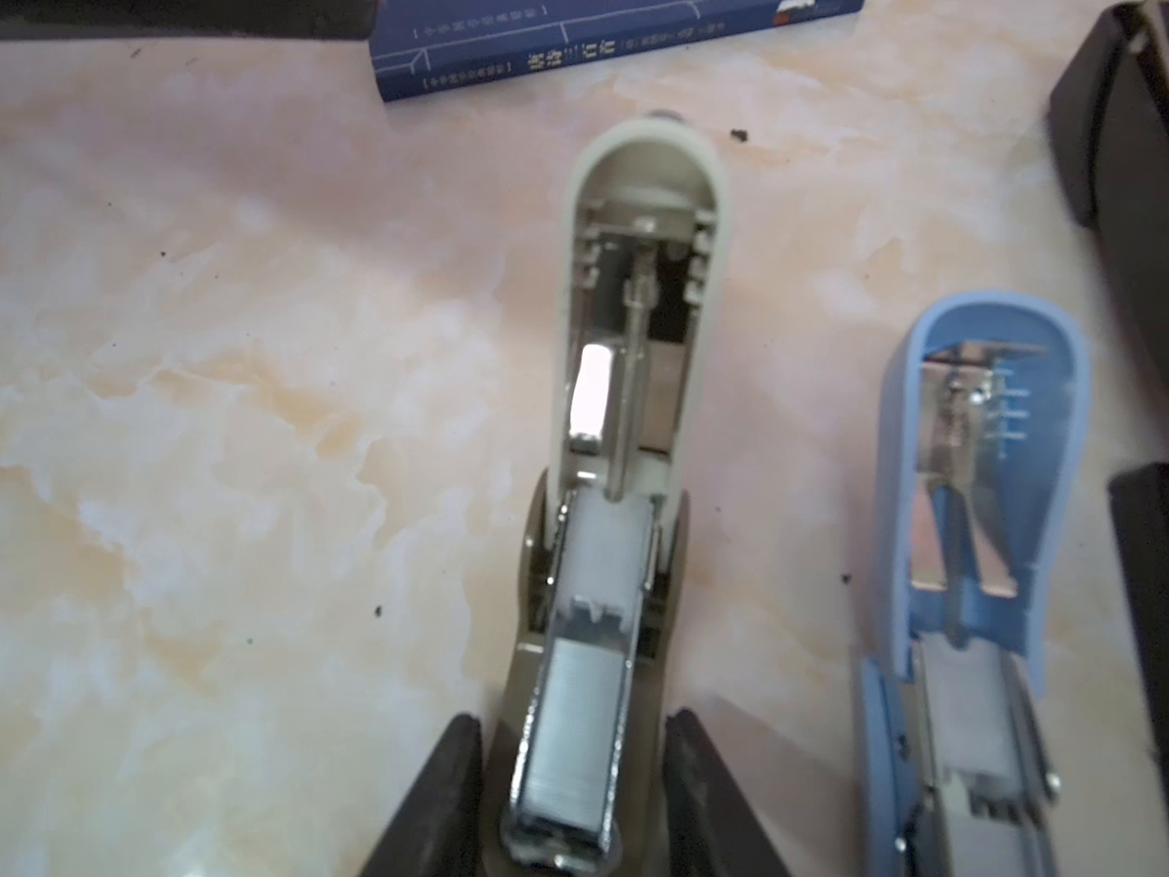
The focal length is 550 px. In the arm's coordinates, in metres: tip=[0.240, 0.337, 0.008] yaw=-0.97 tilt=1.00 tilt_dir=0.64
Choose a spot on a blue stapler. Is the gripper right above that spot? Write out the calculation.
Blue stapler: at (984, 382)
Going straight down, the gripper lands at: (564, 745)
Error right in the picture: about 0.074 m
Error up in the picture: about 0.050 m
Picture right, in the arm's axes = (cos(yaw), sin(yaw)) = (cos(-0.97), sin(-0.97)) = (0.565, -0.825)
Picture up, in the arm's axes = (-sin(yaw), cos(yaw)) = (0.825, 0.565)
Move = error right * picture right + error up * picture up = 0.074 * (0.565, -0.825) + 0.050 * (0.825, 0.565) = (0.083, -0.033) m
Target = tip + move = (0.240, 0.337) + (0.083, -0.033) = (0.323, 0.304) m
Distance to move = sqrt(0.083^2 + (-0.033)^2) = 0.089 m
Lined up (within 0.02 m)? 0.089 >= 0.02, so no
